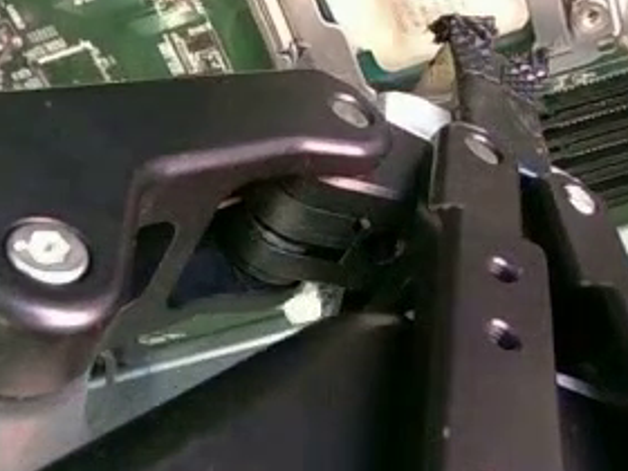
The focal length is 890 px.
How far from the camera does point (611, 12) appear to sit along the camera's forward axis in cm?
20.2

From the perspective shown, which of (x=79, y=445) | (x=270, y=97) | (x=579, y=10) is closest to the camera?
(x=79, y=445)

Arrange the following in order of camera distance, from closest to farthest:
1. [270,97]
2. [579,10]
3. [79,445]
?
[79,445], [270,97], [579,10]

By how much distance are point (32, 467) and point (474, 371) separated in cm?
3.5

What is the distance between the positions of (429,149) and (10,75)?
0.144m

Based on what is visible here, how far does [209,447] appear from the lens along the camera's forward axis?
68mm

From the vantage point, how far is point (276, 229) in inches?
4.29

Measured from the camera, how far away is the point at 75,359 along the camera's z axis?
7.4 centimetres

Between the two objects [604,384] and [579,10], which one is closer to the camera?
[604,384]

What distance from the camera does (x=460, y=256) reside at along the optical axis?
90 mm

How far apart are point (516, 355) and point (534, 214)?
1.63 inches

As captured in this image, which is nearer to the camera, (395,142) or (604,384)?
(604,384)

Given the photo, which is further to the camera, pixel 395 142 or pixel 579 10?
pixel 579 10

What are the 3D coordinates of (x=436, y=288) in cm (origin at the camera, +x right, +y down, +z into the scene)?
(1.2, 0.5, 8.6)

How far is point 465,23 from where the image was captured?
0.158 meters

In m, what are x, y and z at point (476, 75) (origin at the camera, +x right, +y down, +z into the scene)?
(0.027, -0.027, 0.145)

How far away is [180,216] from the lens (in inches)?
3.74

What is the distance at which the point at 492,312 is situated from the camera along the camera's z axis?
0.084 metres

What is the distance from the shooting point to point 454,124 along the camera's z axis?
0.400 ft

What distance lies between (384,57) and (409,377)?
142 millimetres

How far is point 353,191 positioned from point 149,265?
2.6 centimetres

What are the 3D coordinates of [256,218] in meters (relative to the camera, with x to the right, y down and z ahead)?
(-0.007, -0.002, 0.109)

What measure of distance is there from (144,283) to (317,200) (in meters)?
0.025
